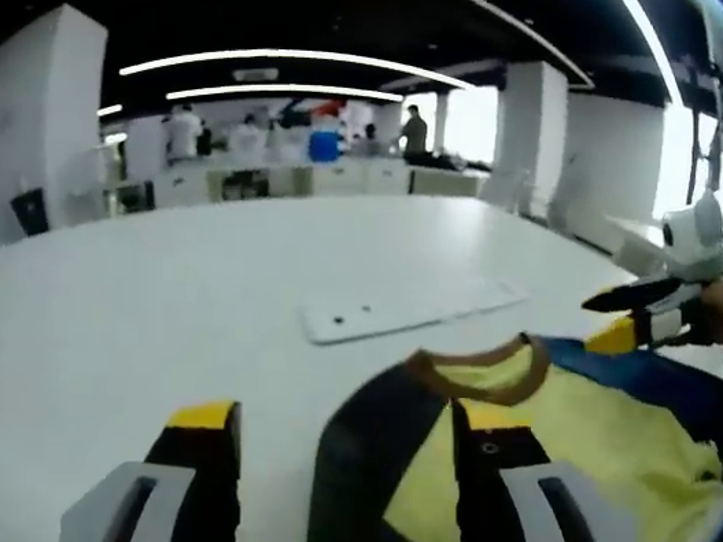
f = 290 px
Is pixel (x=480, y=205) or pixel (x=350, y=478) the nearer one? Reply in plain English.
Going with pixel (x=350, y=478).

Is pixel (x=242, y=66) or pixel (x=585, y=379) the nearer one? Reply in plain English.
Going with pixel (x=585, y=379).

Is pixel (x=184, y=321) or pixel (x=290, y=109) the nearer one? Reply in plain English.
Going with pixel (x=184, y=321).

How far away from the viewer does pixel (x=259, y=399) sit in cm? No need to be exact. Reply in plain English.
Depth: 18 cm.

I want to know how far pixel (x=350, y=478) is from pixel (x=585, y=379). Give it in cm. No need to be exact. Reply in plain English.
About 23 cm, straight-line.

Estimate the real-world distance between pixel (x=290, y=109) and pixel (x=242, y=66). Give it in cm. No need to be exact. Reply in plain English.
~145 cm

